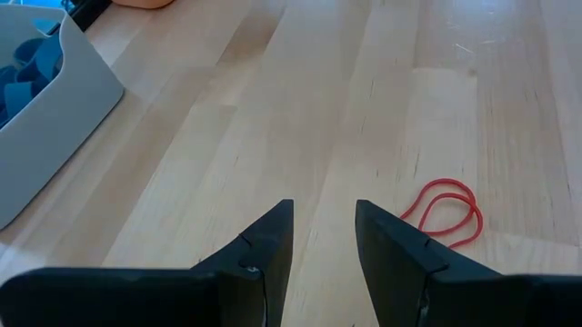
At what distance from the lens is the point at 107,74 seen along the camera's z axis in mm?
279

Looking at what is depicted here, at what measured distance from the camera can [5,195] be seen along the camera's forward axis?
0.230m

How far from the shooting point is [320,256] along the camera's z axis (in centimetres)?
17.4

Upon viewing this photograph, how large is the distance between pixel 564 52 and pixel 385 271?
0.248 meters

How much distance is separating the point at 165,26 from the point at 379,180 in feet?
1.054

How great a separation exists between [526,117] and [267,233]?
0.672 ft

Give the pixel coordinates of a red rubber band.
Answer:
(445, 213)

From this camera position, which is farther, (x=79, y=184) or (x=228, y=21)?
(x=228, y=21)

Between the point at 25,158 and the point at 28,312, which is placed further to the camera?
the point at 25,158

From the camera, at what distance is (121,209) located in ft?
0.731

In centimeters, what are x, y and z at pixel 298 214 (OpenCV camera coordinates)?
(0.3, 3.1, 19.1)

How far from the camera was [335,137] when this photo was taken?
217mm

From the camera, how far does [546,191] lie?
167mm

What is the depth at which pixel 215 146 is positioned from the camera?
0.236 metres

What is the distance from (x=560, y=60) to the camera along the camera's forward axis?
21.2 cm

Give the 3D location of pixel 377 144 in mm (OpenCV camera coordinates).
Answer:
(59, -15, 206)

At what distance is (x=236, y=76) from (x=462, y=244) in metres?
0.227
